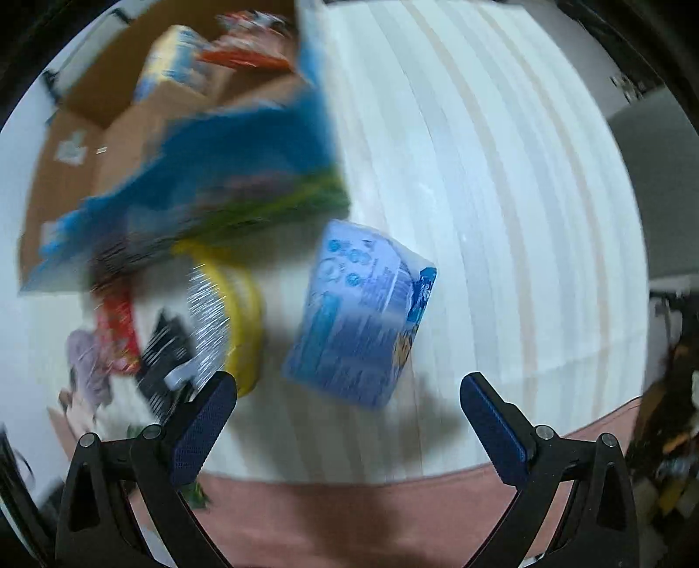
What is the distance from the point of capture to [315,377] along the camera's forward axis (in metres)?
0.15

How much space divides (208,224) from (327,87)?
0.481 ft

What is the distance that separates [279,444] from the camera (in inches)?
7.68

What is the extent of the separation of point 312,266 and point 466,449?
0.592 ft

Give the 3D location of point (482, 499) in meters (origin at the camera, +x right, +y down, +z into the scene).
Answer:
(0.123, 0.183, 0.167)

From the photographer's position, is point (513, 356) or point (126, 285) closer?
point (513, 356)

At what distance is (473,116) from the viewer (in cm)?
15.4

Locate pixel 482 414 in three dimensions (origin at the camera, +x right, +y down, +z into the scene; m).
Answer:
(0.048, 0.042, 0.081)

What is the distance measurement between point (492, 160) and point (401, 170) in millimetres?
69

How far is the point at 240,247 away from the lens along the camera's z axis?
18.8cm

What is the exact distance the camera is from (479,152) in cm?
15.6

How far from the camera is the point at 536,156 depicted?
0.15 metres

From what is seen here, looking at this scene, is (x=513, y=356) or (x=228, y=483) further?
(x=228, y=483)

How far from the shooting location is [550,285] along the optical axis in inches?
6.00

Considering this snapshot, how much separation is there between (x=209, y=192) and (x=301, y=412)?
0.535 feet

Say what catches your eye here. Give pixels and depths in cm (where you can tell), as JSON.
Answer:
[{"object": "yellow packet", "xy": [236, 315], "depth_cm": 15.8}, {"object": "blue pack", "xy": [362, 315], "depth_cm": 14.2}, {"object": "box", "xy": [78, 183]}]

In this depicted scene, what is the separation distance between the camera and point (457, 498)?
6.76 inches

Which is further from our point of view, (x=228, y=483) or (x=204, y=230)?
(x=228, y=483)
